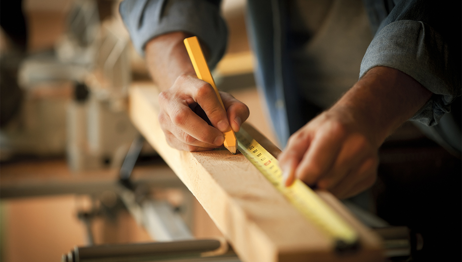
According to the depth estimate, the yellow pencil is 21.9 inches from the camera.
